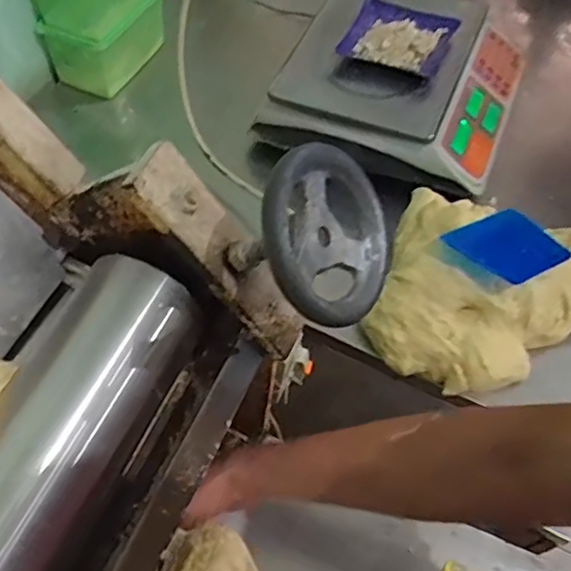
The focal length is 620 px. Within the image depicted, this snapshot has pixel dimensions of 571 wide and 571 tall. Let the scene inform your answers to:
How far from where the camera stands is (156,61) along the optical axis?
1.066m

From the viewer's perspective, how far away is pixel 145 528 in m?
0.428

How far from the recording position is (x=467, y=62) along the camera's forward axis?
924 mm

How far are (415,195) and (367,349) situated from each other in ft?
0.699

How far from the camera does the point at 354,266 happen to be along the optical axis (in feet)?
1.514

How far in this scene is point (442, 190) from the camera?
879mm

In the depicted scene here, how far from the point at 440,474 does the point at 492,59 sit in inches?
27.42

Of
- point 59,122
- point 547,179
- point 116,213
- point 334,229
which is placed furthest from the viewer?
point 547,179

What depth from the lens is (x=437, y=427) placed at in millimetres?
496

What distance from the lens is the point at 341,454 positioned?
0.532 m

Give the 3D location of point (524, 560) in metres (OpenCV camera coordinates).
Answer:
(0.258, 0.302, 0.695)

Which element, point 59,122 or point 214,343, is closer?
point 214,343

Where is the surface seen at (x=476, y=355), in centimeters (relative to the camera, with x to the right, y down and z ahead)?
(20.7, 7.9, 70.7)

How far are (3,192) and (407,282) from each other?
44.8cm

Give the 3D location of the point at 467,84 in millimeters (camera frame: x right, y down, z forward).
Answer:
(248, -279, 915)

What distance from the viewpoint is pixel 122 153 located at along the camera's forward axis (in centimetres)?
106.9

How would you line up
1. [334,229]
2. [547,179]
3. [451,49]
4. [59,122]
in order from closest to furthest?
1. [334,229]
2. [451,49]
3. [59,122]
4. [547,179]

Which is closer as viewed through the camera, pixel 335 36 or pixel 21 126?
pixel 21 126

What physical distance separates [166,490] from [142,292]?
6.04 inches

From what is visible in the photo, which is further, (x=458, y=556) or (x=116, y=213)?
(x=458, y=556)

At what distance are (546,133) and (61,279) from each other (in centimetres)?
90.4

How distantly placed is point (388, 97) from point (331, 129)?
0.270 ft

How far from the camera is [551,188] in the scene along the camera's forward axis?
116.7cm
